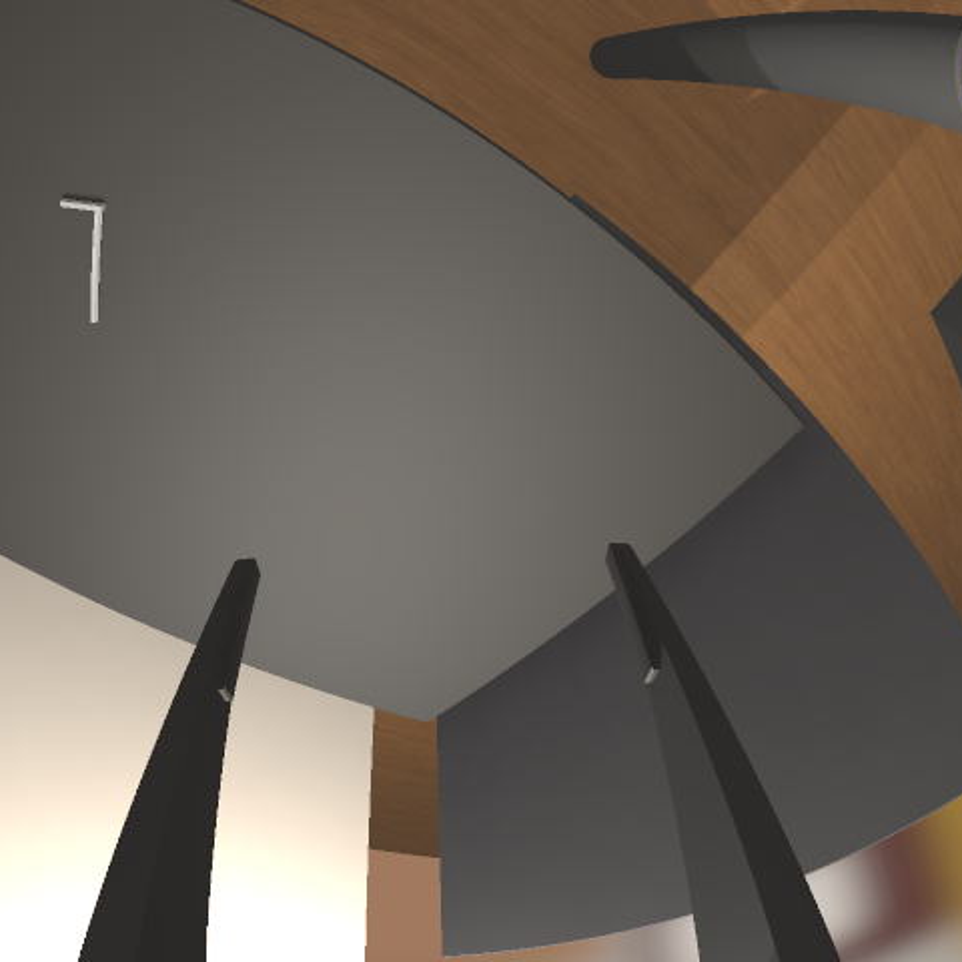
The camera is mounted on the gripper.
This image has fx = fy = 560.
my fingertips and the hex key at x=95, y=247, less than 200 millimeters apart?
no
lateral offset of the spot at pixel x=267, y=397 from the gripper fingers (millimeters)? Use a full sentence.
For the fingers to line up with the spot at pixel x=267, y=397, the hand should shift 98 millimeters to the left.
What is the projected distance from the fingertips to the spot at pixel x=65, y=335 along the approach direction (millimeters)? Use a full sentence.
Moving straight along its axis, the tool tip reaches the level of the spot at pixel x=65, y=335 after 221 millimeters.
